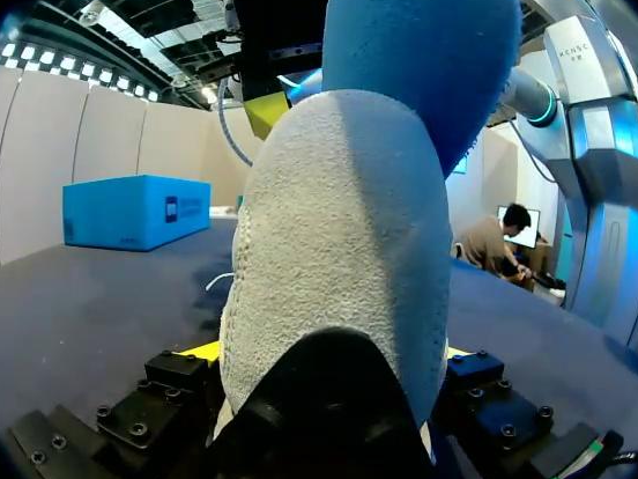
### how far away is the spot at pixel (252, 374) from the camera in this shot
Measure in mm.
~65 millimetres

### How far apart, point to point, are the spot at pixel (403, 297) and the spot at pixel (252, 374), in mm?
~51 millimetres

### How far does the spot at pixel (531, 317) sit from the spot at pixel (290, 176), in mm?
~304 millimetres

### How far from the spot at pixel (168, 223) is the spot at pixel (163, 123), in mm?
~2355 millimetres

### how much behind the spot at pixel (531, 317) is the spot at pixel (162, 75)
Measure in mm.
~3549 millimetres

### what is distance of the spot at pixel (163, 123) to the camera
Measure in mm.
~1985 millimetres

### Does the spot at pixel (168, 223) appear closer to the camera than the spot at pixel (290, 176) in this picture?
no

